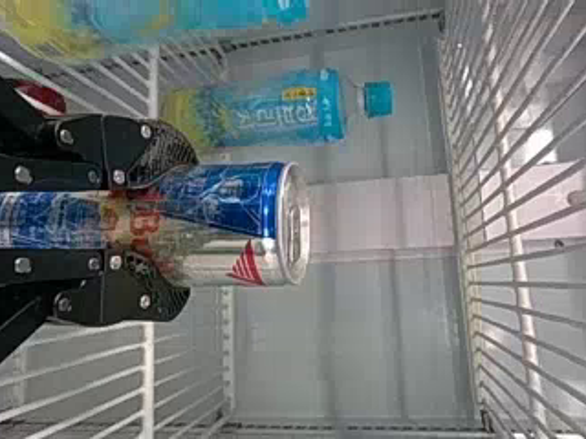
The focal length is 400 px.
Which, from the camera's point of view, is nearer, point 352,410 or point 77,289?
point 77,289

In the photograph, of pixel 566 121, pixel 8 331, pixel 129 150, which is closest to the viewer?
pixel 8 331

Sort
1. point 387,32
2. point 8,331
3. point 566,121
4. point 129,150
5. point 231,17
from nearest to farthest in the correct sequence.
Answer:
point 8,331 → point 129,150 → point 231,17 → point 566,121 → point 387,32

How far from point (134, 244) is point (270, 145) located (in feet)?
0.736

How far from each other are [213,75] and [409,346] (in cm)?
40.5

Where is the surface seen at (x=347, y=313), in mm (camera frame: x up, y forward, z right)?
(-111, 466, 64)

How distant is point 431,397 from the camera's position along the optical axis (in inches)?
16.80

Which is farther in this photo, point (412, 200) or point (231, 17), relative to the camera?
point (412, 200)

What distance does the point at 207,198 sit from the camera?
15.6cm

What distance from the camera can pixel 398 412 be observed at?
43.3 cm

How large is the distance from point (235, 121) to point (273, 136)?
3.6cm

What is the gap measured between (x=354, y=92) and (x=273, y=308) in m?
0.270

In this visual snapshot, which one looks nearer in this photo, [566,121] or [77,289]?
[77,289]

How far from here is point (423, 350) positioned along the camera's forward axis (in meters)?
0.438

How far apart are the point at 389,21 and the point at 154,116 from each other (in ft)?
0.995

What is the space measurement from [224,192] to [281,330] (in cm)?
35.4

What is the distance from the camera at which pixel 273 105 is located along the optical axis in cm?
34.2

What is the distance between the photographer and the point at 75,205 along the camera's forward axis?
0.168 metres

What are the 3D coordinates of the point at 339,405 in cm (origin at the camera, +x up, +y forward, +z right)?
(-21.2, 44.9, 5.4)

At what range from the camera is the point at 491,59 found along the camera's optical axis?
0.943ft

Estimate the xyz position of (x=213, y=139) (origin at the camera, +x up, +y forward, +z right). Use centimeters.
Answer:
(7.2, 36.4, -7.1)

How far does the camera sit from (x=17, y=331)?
118 millimetres

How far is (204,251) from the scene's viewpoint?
15.6 cm
